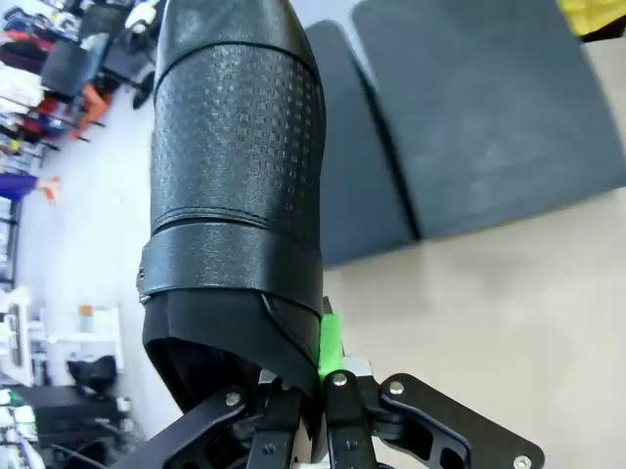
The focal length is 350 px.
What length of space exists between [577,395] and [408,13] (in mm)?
416

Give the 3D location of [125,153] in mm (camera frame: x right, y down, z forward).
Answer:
(-1534, -704, 2549)

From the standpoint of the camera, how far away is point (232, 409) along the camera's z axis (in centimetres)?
9.2

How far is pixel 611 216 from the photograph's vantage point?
0.268 meters

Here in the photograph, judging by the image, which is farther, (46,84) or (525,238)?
(46,84)

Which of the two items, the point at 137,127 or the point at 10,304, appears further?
the point at 137,127

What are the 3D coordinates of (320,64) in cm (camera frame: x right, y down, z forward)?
(0.6, -18.0, 33.5)

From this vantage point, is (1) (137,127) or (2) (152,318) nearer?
(2) (152,318)

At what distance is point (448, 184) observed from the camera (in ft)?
0.969

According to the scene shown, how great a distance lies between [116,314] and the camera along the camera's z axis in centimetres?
223.9

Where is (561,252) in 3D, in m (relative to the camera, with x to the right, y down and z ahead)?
(0.246, 0.012, 0.293)

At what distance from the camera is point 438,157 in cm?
29.7

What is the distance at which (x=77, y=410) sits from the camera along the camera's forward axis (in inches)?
66.94

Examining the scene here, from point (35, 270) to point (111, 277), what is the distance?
2304 mm

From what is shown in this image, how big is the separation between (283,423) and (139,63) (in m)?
3.313

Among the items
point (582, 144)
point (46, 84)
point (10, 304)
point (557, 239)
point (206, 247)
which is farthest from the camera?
point (46, 84)

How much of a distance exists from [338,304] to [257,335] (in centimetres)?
32.0

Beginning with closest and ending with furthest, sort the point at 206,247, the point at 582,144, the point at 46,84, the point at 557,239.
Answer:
the point at 206,247 → the point at 582,144 → the point at 557,239 → the point at 46,84

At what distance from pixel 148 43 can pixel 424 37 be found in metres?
2.618

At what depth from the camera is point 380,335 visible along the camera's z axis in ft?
1.238

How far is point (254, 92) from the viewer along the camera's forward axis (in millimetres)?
105

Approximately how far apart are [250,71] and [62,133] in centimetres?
506.8

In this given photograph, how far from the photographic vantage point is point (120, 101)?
282.9 centimetres
